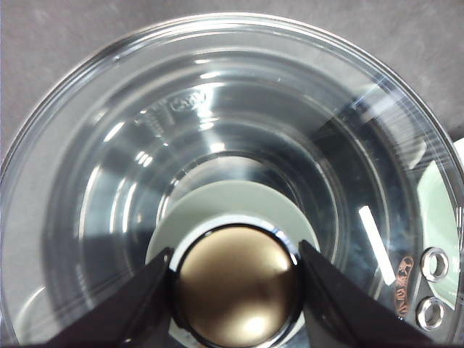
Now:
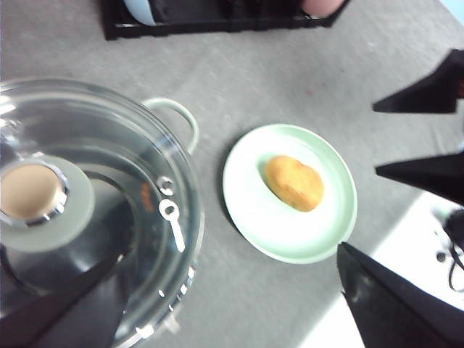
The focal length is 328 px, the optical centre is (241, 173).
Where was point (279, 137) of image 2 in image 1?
out of view
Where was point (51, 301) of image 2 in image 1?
on the gripper
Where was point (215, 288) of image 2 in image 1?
hidden
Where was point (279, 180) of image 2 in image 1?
out of view
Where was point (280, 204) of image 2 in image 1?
out of view
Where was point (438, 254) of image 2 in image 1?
out of view
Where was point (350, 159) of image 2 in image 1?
out of view
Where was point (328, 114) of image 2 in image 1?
out of view
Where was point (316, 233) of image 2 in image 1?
out of view
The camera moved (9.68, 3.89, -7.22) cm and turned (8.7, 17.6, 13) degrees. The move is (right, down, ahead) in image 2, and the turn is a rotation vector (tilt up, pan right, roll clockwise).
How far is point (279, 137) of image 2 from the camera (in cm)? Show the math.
In image 1: out of view, so can't triangulate
Depth by eye ~ 51.2 cm
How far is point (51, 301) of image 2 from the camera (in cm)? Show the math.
In image 1: it moves with the camera, so can't triangulate
Depth by eye ~ 8.5 cm
